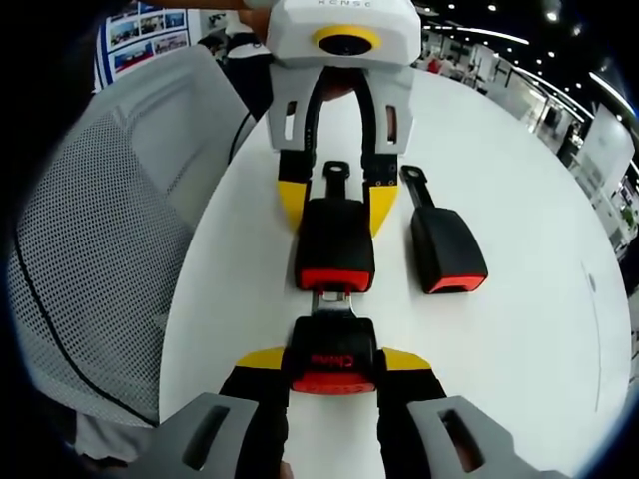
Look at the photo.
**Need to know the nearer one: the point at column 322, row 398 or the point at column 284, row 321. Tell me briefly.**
The point at column 322, row 398 is the nearer one.

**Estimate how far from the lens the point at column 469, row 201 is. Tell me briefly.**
Roughly 0.212 m.

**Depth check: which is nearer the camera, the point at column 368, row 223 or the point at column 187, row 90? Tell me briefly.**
I'd say the point at column 368, row 223.

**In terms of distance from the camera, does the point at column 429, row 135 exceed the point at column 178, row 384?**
yes

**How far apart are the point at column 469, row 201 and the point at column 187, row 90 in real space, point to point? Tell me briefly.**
Just about 0.467 m.

